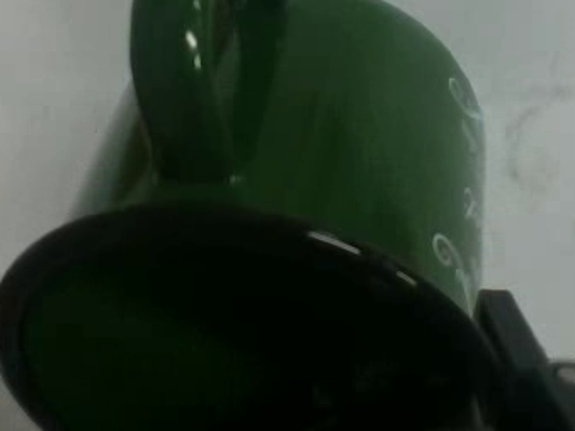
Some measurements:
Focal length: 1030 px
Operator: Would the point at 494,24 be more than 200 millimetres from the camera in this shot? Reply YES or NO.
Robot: YES
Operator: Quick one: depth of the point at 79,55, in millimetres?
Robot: about 309 millimetres
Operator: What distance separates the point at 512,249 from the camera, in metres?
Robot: about 0.299 metres
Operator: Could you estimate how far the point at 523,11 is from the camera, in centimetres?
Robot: about 29.5 centimetres
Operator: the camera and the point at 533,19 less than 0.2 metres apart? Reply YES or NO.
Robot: NO
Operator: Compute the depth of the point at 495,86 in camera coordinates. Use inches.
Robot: about 11.7 inches
